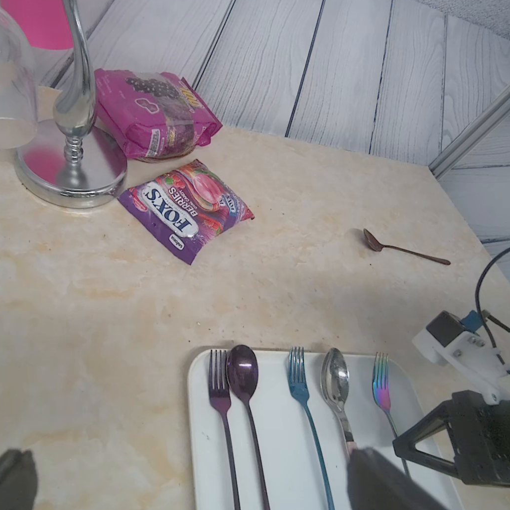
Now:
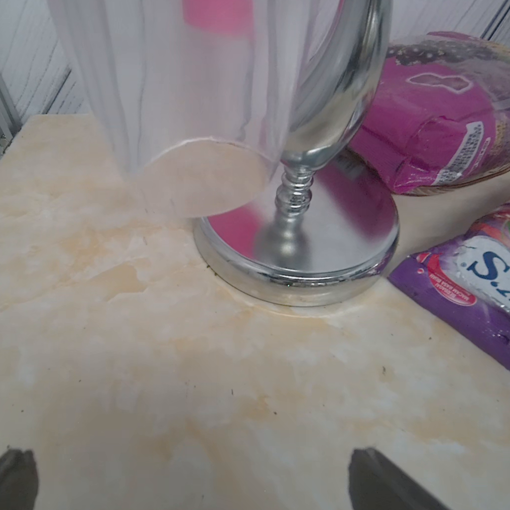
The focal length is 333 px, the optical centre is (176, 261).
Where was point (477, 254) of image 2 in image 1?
moved
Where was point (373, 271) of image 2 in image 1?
moved
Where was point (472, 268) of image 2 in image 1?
moved
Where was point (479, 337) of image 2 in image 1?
moved
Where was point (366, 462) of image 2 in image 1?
on the gripper
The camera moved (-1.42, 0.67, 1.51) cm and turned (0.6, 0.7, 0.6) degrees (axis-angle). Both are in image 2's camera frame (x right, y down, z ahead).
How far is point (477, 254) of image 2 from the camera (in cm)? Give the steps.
In image 1: it moved, so can't triangulate
Estimated depth: about 20.2 cm
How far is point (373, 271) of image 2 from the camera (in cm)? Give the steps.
In image 1: it moved, so can't triangulate
Estimated depth: about 21.7 cm
